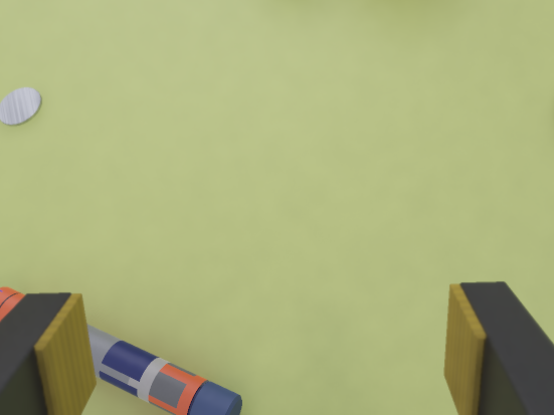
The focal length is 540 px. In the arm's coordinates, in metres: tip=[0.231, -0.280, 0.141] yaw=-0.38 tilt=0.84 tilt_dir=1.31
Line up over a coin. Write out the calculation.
Coin: at (19, 107)
Where the gripper would land if lowered straight down: (320, 385)
Error right in the image ≈ -0.144 m
Error up in the image ≈ 0.131 m
Image right, in the arm's axes = (cos(yaw), sin(yaw)) = (cos(-0.38), sin(-0.38)) = (0.929, -0.371)
Image up, in the arm's axes = (-sin(yaw), cos(yaw)) = (0.371, 0.929)
Move = error right * image right + error up * image up = -0.144 * (0.929, -0.371) + 0.131 * (0.371, 0.929) = (-0.085, 0.175) m
Goal = tip + move = (0.231, -0.280) + (-0.085, 0.175) = (0.146, -0.105) m
Distance to move = sqrt((-0.085)^2 + 0.175^2) = 0.195 m
Lined up before the move (within 0.02 m)? 0.195 >= 0.02, so no
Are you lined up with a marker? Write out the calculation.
Marker: at (121, 362)
Where the gripper would land if lowered straight down: (320, 385)
Error right in the image ≈ -0.066 m
Error up in the image ≈ 0.009 m
Image right, in the arm's axes = (cos(yaw), sin(yaw)) = (cos(-0.38), sin(-0.38)) = (0.929, -0.371)
Image up, in the arm's axes = (-sin(yaw), cos(yaw)) = (0.371, 0.929)
Move = error right * image right + error up * image up = -0.066 * (0.929, -0.371) + 0.009 * (0.371, 0.929) = (-0.058, 0.033) m
Goal = tip + move = (0.231, -0.280) + (-0.058, 0.033) = (0.173, -0.247) m
Distance to move = sqrt((-0.058)^2 + 0.033^2) = 0.067 m
Lined up (within 0.02 m)? 0.067 >= 0.02, so no
